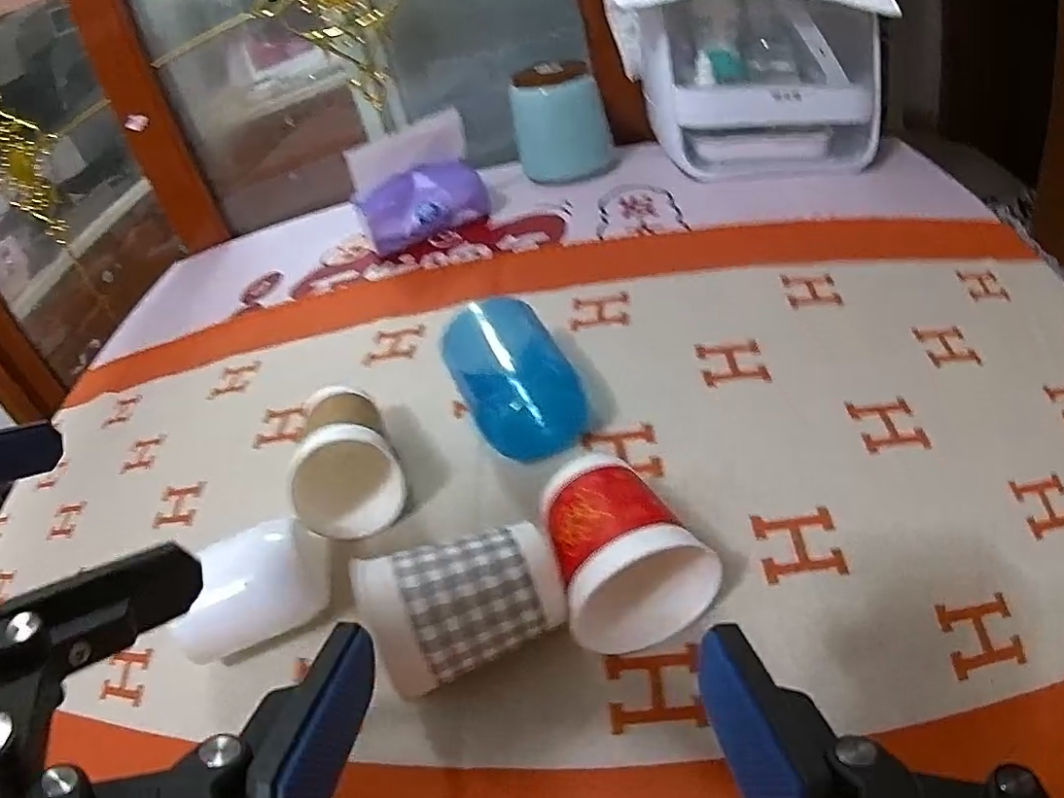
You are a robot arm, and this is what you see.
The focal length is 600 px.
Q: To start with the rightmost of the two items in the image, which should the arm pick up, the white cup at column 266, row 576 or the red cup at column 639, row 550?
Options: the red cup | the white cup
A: the red cup
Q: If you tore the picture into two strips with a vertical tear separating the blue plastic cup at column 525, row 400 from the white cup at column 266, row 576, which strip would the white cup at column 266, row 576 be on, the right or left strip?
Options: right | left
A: left
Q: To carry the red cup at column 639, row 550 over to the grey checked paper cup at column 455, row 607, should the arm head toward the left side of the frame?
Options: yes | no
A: yes
